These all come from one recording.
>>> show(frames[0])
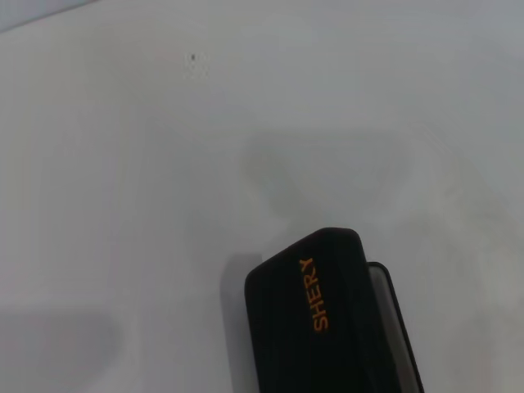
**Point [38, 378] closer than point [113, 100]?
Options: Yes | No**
Yes

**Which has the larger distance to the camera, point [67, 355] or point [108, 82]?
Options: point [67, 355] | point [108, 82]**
point [108, 82]

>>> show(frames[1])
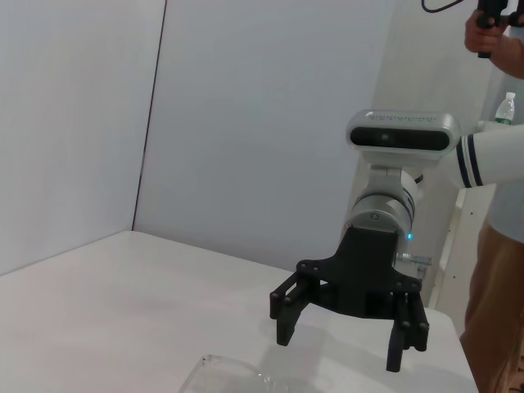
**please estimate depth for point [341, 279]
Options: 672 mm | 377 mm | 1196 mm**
377 mm

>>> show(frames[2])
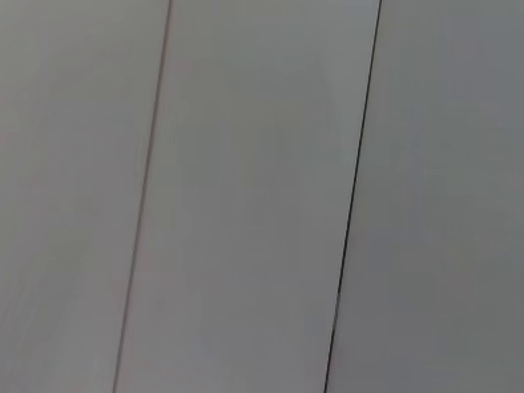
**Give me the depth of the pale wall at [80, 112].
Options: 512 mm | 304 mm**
512 mm

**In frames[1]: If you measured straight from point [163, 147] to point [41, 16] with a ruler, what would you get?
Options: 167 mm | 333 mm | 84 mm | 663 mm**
333 mm

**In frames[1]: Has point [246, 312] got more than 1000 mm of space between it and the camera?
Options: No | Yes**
No

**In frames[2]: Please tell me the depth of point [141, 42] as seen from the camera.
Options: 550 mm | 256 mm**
550 mm

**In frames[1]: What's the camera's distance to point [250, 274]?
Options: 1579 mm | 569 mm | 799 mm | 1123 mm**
799 mm

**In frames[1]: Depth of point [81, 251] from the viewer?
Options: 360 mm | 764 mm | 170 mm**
764 mm

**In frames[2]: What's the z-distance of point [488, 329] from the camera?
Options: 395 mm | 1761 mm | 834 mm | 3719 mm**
834 mm

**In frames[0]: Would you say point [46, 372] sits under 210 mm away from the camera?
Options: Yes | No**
No

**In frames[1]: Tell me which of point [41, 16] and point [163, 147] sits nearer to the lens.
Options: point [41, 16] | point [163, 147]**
point [41, 16]

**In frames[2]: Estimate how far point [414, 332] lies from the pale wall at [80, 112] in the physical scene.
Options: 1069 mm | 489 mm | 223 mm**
489 mm

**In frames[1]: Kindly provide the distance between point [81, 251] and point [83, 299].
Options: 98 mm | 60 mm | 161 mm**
161 mm

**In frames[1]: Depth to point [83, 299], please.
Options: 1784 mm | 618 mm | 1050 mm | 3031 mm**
618 mm

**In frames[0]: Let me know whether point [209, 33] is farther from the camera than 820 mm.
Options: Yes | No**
No

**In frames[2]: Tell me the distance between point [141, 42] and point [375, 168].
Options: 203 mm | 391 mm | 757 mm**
391 mm

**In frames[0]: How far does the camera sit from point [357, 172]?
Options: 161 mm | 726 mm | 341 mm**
341 mm

